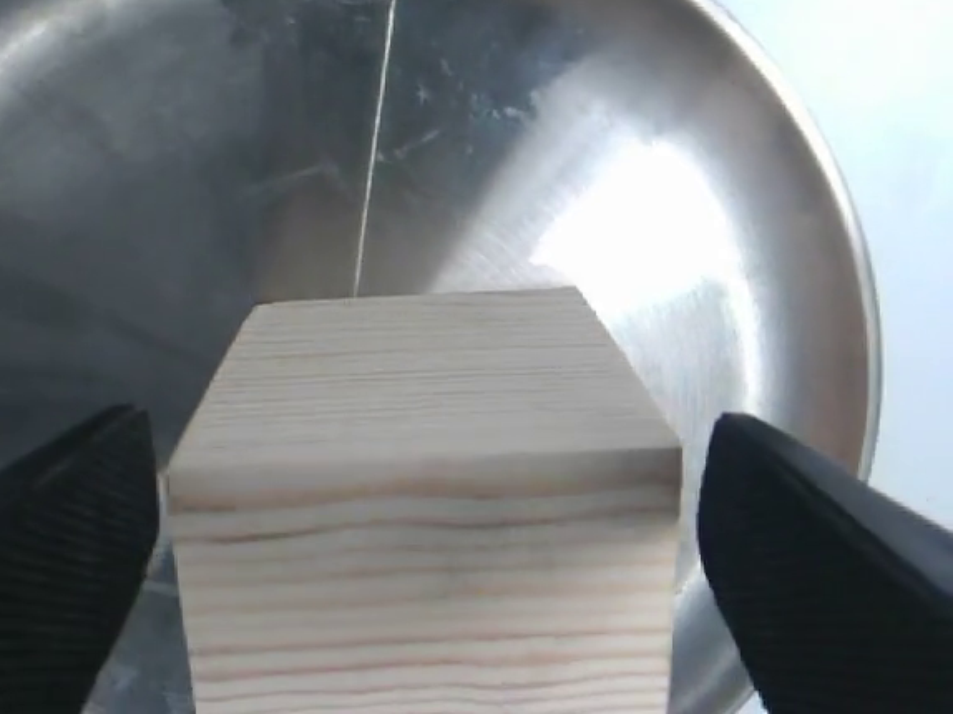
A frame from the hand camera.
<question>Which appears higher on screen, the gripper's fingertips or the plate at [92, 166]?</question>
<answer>The plate at [92, 166].</answer>
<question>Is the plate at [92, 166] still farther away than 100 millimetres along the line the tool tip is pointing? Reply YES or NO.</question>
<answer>NO.</answer>
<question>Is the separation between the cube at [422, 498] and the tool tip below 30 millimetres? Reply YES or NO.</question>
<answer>YES.</answer>
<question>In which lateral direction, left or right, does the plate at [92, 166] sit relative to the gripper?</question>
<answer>Left.</answer>
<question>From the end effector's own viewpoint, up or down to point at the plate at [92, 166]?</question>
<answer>Up.</answer>
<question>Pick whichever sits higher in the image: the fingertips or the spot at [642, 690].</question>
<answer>The fingertips.</answer>
